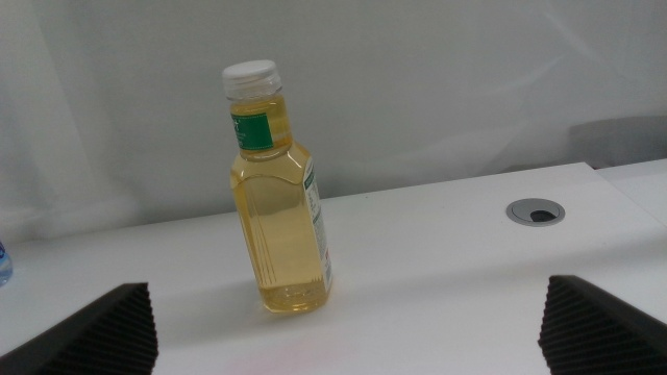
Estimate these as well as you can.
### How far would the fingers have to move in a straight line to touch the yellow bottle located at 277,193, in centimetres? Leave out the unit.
22.4

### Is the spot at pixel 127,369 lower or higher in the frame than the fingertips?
lower

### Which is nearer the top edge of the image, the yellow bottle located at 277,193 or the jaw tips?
the yellow bottle located at 277,193

